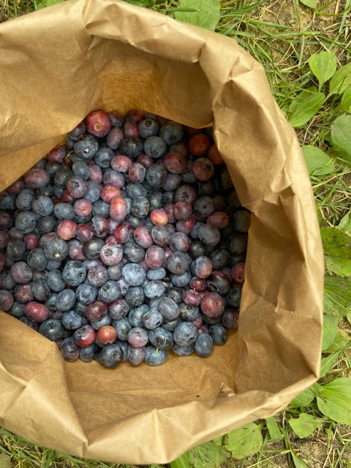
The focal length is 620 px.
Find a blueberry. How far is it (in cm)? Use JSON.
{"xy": [109, 356], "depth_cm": 37.0}
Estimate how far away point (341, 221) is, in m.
0.411
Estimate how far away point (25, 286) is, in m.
0.386
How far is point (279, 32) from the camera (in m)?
0.406
